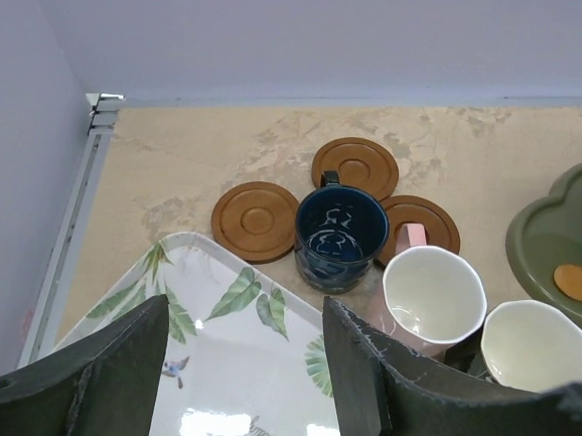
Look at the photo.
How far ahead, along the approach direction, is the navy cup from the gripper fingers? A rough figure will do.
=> Approx. 8 in.
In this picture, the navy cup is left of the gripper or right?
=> Right.
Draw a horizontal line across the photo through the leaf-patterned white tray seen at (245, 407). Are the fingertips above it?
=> Yes.
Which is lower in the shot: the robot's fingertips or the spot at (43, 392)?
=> The spot at (43, 392).
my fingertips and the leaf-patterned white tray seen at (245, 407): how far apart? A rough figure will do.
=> Approx. 10 in.
